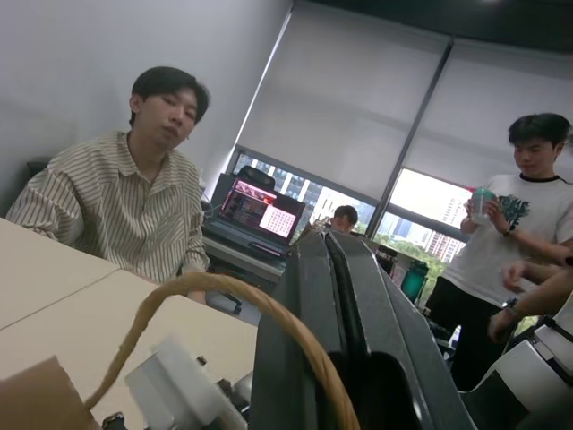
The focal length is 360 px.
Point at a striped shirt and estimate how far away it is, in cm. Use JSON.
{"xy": [92, 202], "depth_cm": 95.3}
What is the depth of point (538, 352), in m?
0.292
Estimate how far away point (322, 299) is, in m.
0.066
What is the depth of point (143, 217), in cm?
100.4
